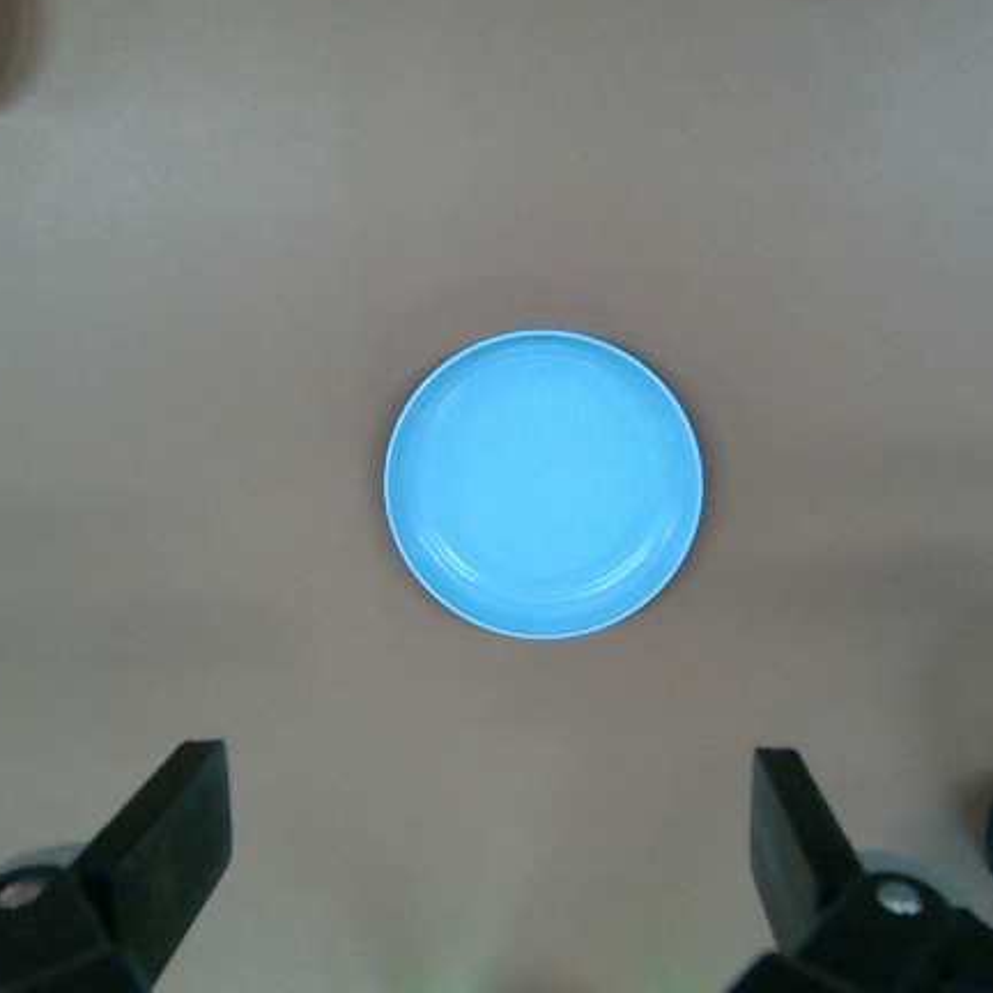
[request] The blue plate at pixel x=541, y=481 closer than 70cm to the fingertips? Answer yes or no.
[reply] yes
